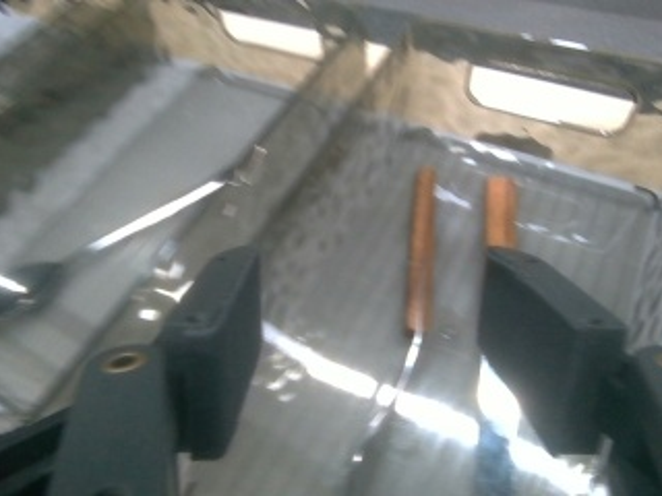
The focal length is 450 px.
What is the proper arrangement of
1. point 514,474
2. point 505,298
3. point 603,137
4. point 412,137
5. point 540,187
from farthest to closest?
point 412,137, point 540,187, point 603,137, point 514,474, point 505,298

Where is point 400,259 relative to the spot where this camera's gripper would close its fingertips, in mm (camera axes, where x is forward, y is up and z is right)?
(135, 0, 29)

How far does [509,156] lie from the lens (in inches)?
10.99

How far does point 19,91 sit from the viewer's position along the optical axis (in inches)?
11.01

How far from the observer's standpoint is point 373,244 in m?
0.26

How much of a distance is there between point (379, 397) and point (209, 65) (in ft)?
0.94

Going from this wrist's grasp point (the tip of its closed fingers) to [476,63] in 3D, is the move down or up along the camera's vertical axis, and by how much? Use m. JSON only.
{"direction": "up", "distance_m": 0.107}

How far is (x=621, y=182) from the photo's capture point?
0.26m

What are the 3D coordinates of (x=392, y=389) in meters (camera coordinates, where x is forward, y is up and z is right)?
(0.210, -0.066, 0.028)

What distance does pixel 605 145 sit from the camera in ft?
0.80

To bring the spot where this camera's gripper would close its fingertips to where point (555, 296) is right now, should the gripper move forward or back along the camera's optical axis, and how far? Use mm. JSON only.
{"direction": "back", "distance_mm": 35}

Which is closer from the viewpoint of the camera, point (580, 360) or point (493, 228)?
point (580, 360)

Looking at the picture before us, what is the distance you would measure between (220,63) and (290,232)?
216 mm

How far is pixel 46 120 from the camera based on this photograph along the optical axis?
0.987 ft

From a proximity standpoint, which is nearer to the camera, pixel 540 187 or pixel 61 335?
pixel 61 335

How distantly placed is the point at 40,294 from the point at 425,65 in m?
0.25

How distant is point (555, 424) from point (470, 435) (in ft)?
0.45

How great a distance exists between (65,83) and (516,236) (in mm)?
306

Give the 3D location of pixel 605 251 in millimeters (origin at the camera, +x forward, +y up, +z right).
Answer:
(241, -2, 148)

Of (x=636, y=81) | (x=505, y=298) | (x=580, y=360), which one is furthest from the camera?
(x=636, y=81)

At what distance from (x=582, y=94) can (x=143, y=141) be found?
279 millimetres

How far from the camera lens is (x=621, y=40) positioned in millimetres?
1226

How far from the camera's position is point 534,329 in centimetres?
7.9

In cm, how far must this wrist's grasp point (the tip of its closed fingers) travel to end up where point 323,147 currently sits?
10.0

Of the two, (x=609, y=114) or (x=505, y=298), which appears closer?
(x=505, y=298)

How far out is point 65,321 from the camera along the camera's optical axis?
24.9 centimetres

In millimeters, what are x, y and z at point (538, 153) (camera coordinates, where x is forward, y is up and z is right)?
(270, 57, 125)
